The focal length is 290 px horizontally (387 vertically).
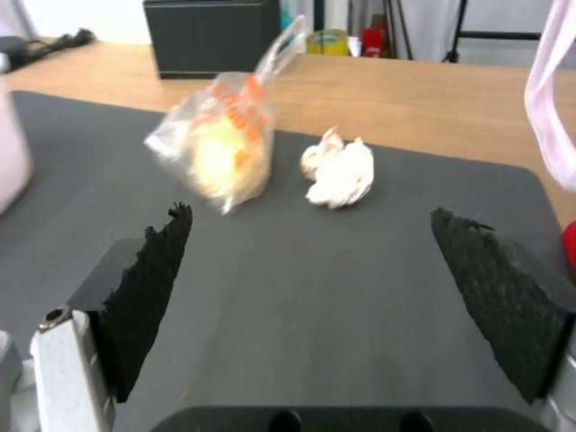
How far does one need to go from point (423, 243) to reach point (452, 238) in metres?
0.151

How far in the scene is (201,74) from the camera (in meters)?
0.502

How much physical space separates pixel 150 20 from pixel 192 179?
33.6 cm

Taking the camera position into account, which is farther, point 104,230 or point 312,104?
point 312,104

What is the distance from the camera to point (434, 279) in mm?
225

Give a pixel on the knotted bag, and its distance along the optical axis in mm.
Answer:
(225,149), 263 mm

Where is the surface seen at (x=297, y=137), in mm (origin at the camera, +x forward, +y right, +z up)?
(363, 11, 74)

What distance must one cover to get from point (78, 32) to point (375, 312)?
33.58 inches

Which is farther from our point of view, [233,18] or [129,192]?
[233,18]

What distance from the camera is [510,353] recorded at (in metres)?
0.083

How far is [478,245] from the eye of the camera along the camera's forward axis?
0.310ft

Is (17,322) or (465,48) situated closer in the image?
(17,322)

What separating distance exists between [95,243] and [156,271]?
212mm

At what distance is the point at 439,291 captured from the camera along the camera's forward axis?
218 mm

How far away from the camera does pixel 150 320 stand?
8.9cm

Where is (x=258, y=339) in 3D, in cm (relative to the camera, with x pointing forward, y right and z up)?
(19.9, -2.1, -6.3)

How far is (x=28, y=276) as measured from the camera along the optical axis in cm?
24.0

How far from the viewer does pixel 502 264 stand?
3.34 inches
